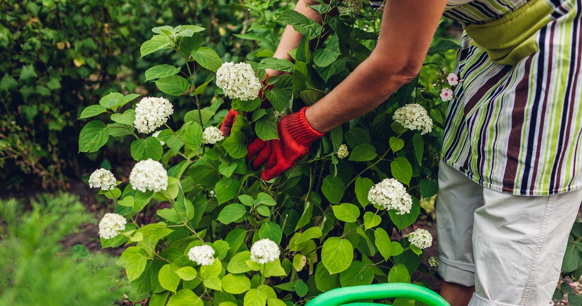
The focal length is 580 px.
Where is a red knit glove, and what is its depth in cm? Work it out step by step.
Pixel: (283, 145)
Endpoints: (253, 170), (308, 124)
Size in pixels = √((308 - 253)² + (170 - 124)²) = 72 px
True size ≈ 18.4 cm
Depth = focal length × true size / size in pixels = 580 × 18.4 / 72 = 148.2 cm
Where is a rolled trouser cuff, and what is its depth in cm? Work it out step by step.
Pixel: (457, 272)
Endpoints: (438, 264), (474, 278)
Size in pixels = √((474 - 438)² + (278 - 264)²) = 39 px
True size ≈ 10.9 cm
Depth = focal length × true size / size in pixels = 580 × 10.9 / 39 = 162.1 cm
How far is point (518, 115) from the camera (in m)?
1.327
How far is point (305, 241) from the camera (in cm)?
158.9
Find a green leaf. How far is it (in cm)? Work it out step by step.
Pixel: (298, 21)
Endpoints: (278, 17), (322, 31)
Size in pixels = √((322 - 278)² + (31 - 17)²) = 46 px
True size ≈ 12.0 cm
Depth = focal length × true size / size in pixels = 580 × 12.0 / 46 = 151.3 cm
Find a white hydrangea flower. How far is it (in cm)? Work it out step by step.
Pixel: (391, 196)
Endpoints: (371, 187), (411, 205)
Size in pixels = √((411 - 371)² + (205 - 187)²) = 44 px
True size ≈ 11.0 cm
Depth = focal length × true size / size in pixels = 580 × 11.0 / 44 = 145.0 cm
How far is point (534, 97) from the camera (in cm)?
129.6
